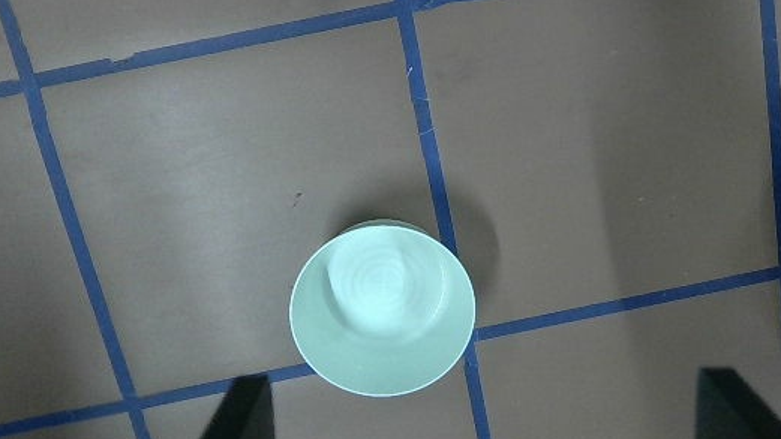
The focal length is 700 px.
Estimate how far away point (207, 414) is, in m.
0.503
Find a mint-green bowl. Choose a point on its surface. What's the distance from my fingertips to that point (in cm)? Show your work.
Where the fingertips would meet: pixel (480, 387), depth ≈ 16.0 cm
Mint-green bowl: pixel (384, 300), depth ≈ 48.7 cm
Forward = object depth - fingertip depth = 48.7 - 16.0 = 32.7 cm
Right of the fingertips ≈ -4.3 cm
Down from the fingertips ≈ 5.7 cm
Straight-line distance = sqrt(forward^2 + right^2 + down^2) = sqrt(32.7^2 + (-4.3)^2 + 5.7^2) = 33.5 cm
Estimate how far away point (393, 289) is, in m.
0.485
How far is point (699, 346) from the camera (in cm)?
51.2
